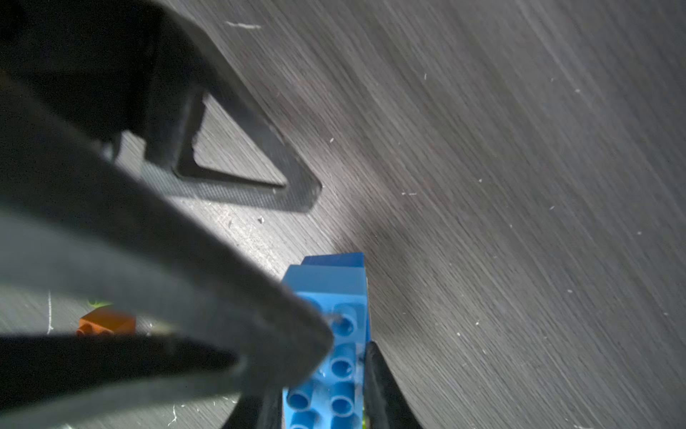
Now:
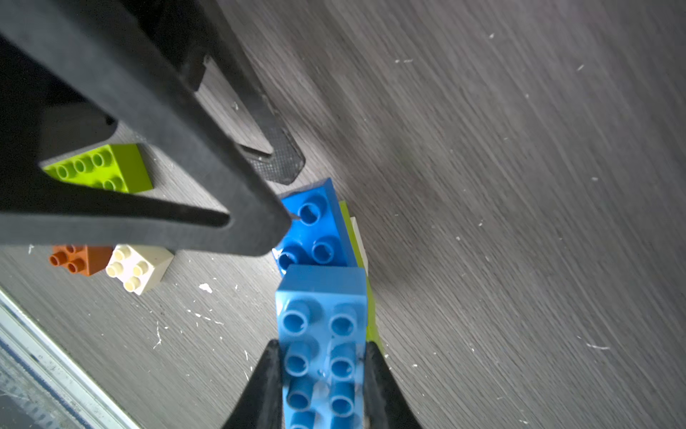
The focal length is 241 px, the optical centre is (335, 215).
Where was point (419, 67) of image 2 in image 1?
[422, 198]
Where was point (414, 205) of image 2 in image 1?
[420, 307]
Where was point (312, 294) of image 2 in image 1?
moved
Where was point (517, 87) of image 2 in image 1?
[504, 218]
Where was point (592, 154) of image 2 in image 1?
[568, 273]
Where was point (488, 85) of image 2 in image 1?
[480, 216]
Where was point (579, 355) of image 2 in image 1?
out of view
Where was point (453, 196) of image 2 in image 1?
[453, 301]
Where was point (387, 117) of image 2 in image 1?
[396, 235]
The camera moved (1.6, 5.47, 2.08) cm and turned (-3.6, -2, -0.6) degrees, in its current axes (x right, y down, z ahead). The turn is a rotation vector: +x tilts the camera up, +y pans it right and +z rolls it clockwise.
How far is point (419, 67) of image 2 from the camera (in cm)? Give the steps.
In image 1: (422, 198)
Lens distortion: small, but non-square pixels can throw off triangulation
Depth ≈ 12.8 cm
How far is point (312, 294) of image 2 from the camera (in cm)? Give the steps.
In image 1: it moved, so can't triangulate
Depth ≈ 7.9 cm
